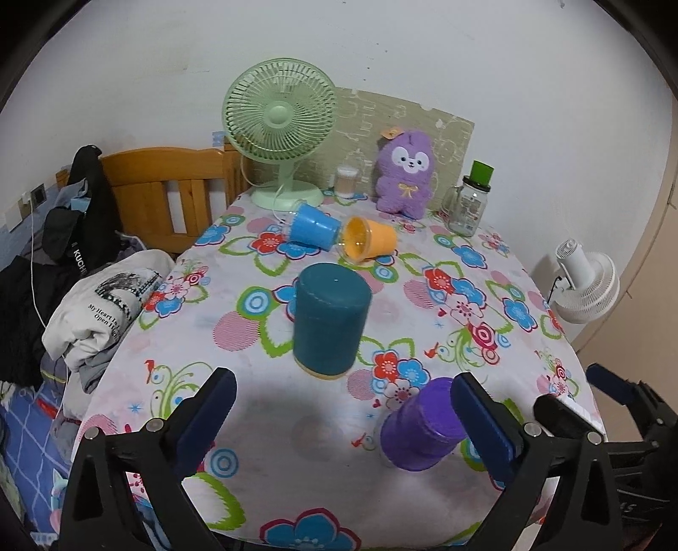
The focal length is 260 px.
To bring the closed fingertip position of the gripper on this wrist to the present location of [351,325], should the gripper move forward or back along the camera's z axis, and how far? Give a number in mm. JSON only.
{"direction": "forward", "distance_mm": 76}

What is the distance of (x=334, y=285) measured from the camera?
205 mm

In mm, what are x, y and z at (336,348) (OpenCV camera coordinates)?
(-4, 46, 222)

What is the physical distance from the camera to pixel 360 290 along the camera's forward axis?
0.21 m

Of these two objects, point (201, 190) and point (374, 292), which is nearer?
point (374, 292)

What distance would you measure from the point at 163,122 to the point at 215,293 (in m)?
0.63

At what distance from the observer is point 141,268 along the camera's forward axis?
0.49 meters

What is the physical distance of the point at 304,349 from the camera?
236 millimetres

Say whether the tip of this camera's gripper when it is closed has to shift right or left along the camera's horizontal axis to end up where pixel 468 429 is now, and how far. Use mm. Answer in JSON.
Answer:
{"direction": "right", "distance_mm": 52}

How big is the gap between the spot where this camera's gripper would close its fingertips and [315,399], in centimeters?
13.0

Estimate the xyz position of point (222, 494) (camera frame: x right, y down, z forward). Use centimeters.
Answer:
(-9.9, 16.5, 15.2)

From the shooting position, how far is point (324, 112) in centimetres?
38.1

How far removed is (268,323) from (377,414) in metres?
0.16

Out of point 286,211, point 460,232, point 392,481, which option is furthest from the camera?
point 460,232

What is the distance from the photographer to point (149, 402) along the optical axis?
0.641 ft

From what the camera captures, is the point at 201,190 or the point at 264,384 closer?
the point at 264,384

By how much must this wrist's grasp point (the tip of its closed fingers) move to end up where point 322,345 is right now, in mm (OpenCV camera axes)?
(-16, 8, 89)

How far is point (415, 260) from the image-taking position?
1.489 feet

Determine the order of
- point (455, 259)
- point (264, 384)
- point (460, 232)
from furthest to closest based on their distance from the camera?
point (460, 232) → point (455, 259) → point (264, 384)

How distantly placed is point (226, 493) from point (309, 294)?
0.18 metres

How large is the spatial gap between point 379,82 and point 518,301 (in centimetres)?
58.3

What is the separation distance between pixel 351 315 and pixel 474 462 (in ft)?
0.65

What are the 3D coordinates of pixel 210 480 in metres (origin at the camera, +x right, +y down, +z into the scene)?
(-0.111, 0.157, 0.159)

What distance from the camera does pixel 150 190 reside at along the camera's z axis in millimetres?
611

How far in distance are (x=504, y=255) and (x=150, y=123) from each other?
1.06 meters

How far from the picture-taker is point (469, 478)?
185 millimetres

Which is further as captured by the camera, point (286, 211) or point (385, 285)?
point (286, 211)
